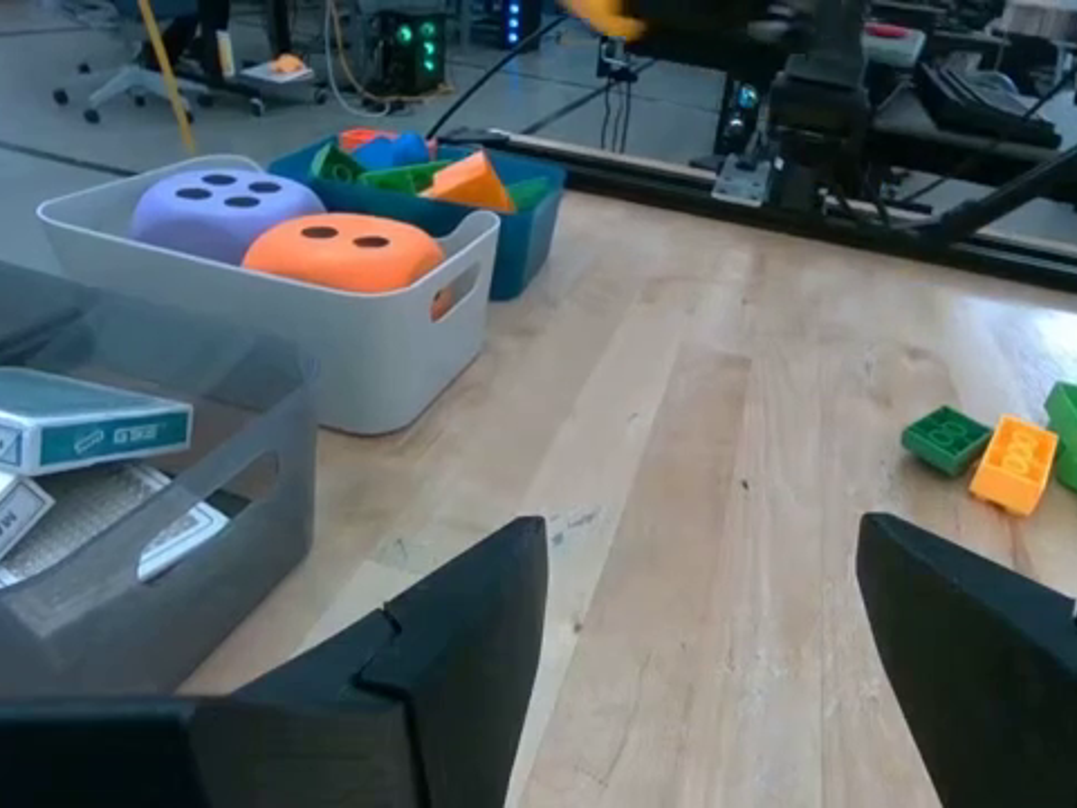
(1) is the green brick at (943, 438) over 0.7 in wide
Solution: Yes
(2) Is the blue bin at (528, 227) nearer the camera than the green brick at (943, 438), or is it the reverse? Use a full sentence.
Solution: Of the blue bin at (528, 227) and the green brick at (943, 438), the one in front from the camera's view is the green brick.
